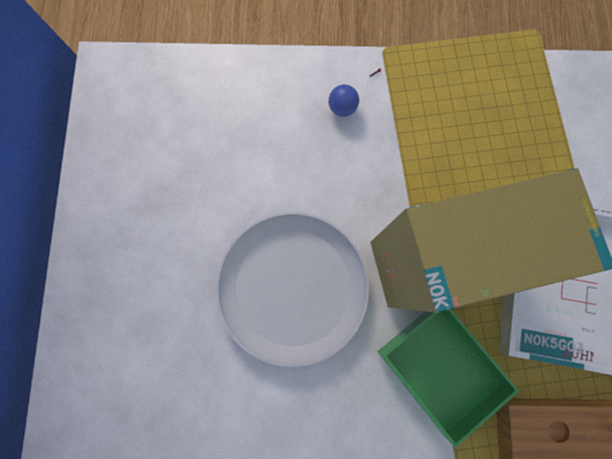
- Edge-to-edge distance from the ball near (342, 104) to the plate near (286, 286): 13.5 cm
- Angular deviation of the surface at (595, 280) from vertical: 90 degrees
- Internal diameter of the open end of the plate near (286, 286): 17.2 cm
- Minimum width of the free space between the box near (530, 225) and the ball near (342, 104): 16.2 cm
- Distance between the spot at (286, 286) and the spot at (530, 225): 27.5 cm
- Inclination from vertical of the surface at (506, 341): 1 degree
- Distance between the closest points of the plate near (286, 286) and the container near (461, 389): 3.6 cm
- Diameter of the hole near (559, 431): 2.2 cm
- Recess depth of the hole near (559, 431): 0.8 cm
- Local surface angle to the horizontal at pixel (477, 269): 0 degrees
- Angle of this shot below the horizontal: 80 degrees
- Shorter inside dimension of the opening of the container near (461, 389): 8.6 cm
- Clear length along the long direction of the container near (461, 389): 11.3 cm
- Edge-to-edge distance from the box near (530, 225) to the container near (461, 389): 0.8 cm
